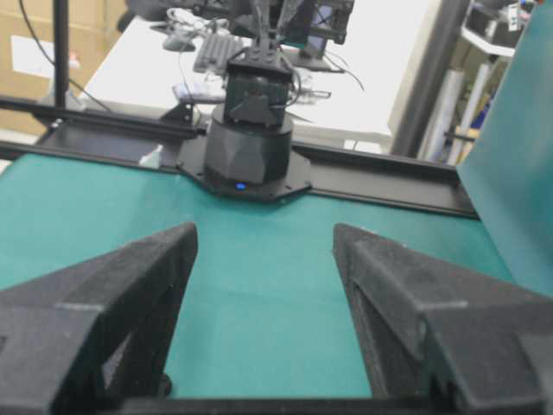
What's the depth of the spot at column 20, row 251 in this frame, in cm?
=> About 61.2 centimeters from the camera.
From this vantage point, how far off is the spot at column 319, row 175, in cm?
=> Close to 91.2 centimeters.
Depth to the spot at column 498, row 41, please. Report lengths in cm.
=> It's about 254.2 centimeters away.
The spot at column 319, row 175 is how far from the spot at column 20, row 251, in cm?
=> approx 47.2 centimeters
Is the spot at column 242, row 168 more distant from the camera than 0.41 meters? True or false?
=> true
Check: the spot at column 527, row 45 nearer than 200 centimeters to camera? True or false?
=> true
